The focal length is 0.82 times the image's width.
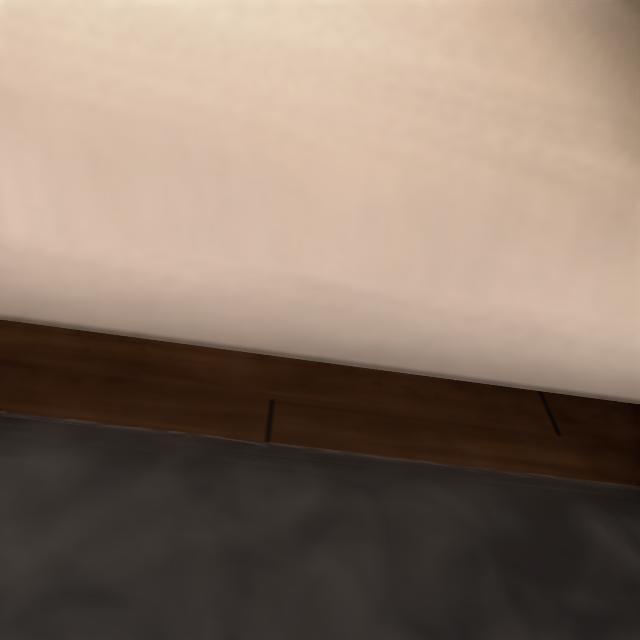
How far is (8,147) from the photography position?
21.7cm

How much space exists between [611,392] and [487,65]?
21.4 centimetres

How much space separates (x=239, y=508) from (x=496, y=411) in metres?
0.747

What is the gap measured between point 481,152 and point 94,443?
22.2 cm

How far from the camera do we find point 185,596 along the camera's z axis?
0.671 ft

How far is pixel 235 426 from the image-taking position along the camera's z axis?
0.783 metres

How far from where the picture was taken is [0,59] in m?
0.200

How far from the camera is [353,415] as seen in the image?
0.840m

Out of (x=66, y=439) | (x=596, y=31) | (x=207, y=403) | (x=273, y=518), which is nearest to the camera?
(x=596, y=31)

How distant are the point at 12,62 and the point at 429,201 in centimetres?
17.2

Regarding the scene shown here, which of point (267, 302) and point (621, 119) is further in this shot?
point (267, 302)

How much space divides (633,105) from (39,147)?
241 mm

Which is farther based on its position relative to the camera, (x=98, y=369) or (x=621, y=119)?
(x=98, y=369)

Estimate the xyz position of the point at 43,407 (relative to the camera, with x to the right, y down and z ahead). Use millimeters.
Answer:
(-394, 125, 754)

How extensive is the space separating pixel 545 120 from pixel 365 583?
20.3cm

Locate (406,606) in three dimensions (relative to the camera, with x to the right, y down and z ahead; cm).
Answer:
(3.5, 11.7, 21.5)

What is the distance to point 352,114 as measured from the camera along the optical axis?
211 millimetres

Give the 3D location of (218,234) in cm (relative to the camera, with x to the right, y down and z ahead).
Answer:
(-4.6, -3.9, 24.0)

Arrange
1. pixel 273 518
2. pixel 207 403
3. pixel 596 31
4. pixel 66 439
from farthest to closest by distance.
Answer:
pixel 207 403, pixel 66 439, pixel 273 518, pixel 596 31

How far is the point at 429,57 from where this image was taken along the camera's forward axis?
203 mm

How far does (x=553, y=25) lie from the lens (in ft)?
0.658

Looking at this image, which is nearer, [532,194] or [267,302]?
[532,194]

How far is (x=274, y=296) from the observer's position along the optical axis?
0.267 meters
